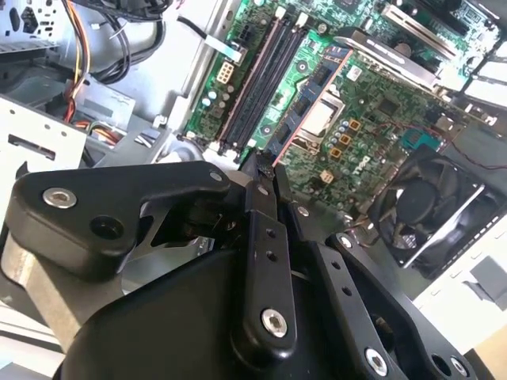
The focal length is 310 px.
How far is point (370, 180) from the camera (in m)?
0.382
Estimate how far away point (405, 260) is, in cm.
26.3
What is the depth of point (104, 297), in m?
0.066
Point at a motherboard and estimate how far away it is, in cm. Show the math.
Location: (345, 90)
Opposite edges: (231, 27), (459, 132)
Size in the image = √((459 − 231)² + (132 − 27)²) = 251 px
True size ≈ 24.7 cm
Distance = focal length × true size / size in the image = 310 × 24.7 / 251 = 30.5 cm
